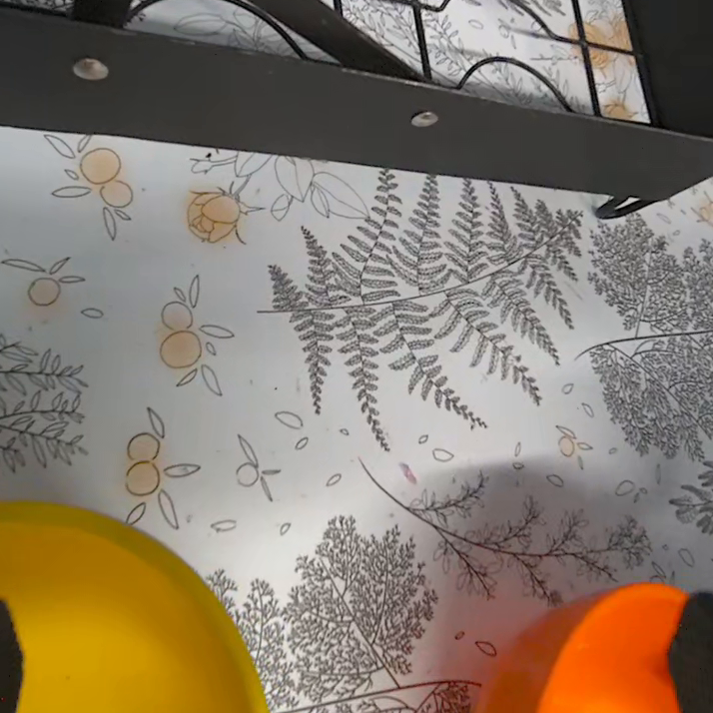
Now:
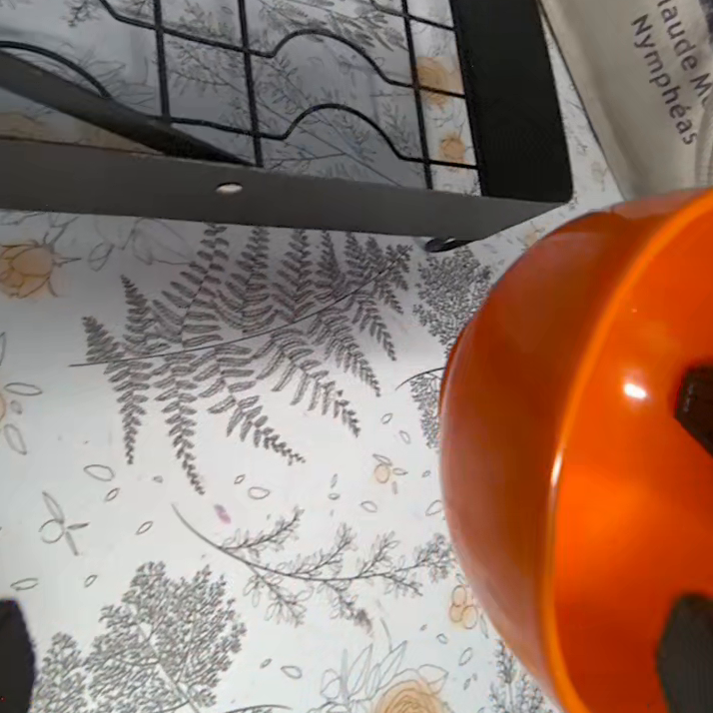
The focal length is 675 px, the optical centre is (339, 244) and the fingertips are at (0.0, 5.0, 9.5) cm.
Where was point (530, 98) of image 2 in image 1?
out of view
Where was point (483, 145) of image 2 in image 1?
[658, 98]
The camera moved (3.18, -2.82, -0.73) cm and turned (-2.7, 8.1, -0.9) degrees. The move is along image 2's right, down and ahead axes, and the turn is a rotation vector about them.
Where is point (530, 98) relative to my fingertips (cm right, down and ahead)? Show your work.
In image 1: out of view, so can't triangulate
Depth by eye ~ 30.1 cm
Right of the camera ~ 8.5 cm
Down from the camera ~ -6.1 cm
Offset = (right, down, depth) - fingertips = (8.5, -6.1, 30.1) - (0.0, 5.0, 9.5) = (8.5, -11.1, 20.6) cm
Is that point where the fingertips would close? no
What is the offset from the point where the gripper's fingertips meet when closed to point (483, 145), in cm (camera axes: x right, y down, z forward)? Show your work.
In image 1: (658, 98)
Lens distortion: small
With the camera's turn undone = (658, 98) rotated by (2.7, -8.1, 0.9) degrees = (553, 77)
Shift in x = 553 - 483 = 70 px
Pixels from centre = 553 - 339 = 214 px
Depth = (focal length * move right - pixels from centre * move ahead) / shift = (675 * 3.18 - 214 * (-0.73)) / 70 = (2146.5 - (-156.22)) / 70 = 2302.72 / 70 = 32.9 cm
Right of the camera ~ 7.1 cm
Down from the camera ~ -4.5 cm
Offset = (right, down, depth) - fingertips = (7.1, -4.5, 32.9) - (0.0, 5.0, 9.5) = (7.1, -9.5, 23.4) cm
Is that point where the fingertips would close? no
